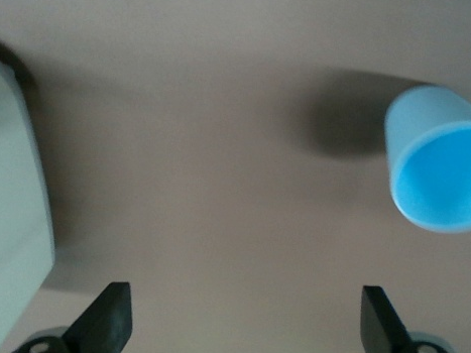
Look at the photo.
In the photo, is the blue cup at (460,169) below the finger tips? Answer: no
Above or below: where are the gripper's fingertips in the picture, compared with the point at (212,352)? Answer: above
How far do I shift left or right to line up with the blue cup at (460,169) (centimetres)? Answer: right by 15
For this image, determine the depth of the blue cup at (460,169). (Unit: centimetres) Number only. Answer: 28
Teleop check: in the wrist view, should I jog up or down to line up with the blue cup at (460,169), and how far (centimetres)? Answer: up by 4
